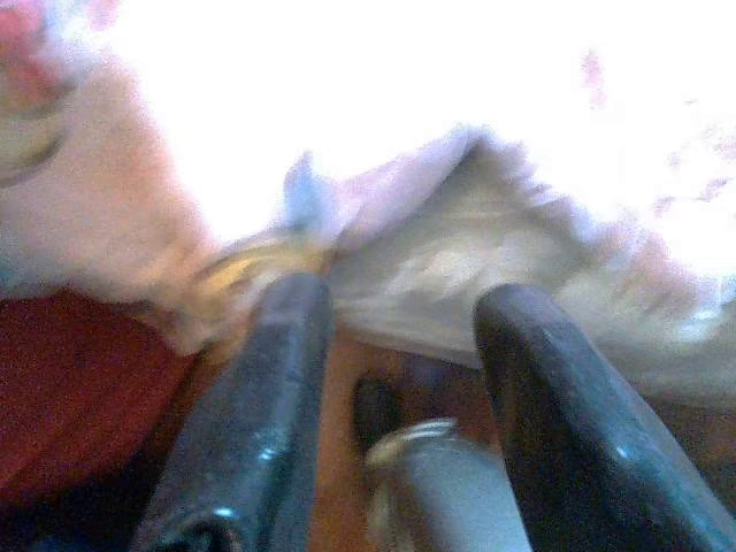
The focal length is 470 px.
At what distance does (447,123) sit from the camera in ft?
0.61

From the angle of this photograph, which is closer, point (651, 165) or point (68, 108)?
point (68, 108)

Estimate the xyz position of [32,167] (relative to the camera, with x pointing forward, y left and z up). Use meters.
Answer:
(0.183, 0.133, 0.044)

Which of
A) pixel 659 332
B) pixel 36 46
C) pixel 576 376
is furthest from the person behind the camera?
pixel 659 332

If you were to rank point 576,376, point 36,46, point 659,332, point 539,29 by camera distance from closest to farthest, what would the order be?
point 576,376 → point 36,46 → point 539,29 → point 659,332

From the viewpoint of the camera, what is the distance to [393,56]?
0.592 feet

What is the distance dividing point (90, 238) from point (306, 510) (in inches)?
7.25

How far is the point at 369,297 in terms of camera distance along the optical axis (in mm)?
289

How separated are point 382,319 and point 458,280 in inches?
2.68

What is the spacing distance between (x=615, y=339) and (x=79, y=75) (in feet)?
0.99

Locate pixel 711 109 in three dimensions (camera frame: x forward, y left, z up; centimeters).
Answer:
(22.7, -17.2, 8.4)

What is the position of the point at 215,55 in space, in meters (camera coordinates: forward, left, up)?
(0.164, 0.054, 0.079)

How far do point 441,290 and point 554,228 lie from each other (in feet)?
0.24

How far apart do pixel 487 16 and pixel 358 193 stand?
102 millimetres

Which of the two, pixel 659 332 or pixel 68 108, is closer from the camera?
pixel 68 108

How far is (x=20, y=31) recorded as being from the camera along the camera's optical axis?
0.518 feet

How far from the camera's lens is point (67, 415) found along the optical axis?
0.46m

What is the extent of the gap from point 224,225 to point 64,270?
10.4 centimetres

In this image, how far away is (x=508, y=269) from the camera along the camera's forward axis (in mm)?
265

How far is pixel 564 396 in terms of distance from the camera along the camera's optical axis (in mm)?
62

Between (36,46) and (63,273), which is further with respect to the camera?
(63,273)

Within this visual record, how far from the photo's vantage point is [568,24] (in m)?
0.21

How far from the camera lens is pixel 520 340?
7.5cm
